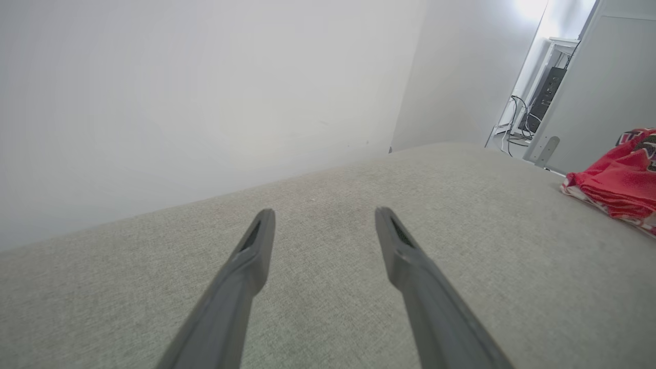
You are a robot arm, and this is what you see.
**Depth of the surface at column 130, row 28 from the viewer?**
287 mm

**What's the length of the vector from the pale wall at column 179, row 102 to the surface at column 151, row 66?**
55 mm

**depth from camera for the pale wall at column 179, row 102**
357 mm

**Straight-line distance, the surface at column 130, row 28 to the surface at column 130, row 90?**
73 mm

**How far off is the surface at column 185, row 137 from whoever took this picture?**
381 mm

**From the camera, how far is the surface at column 91, row 251?**
199 mm

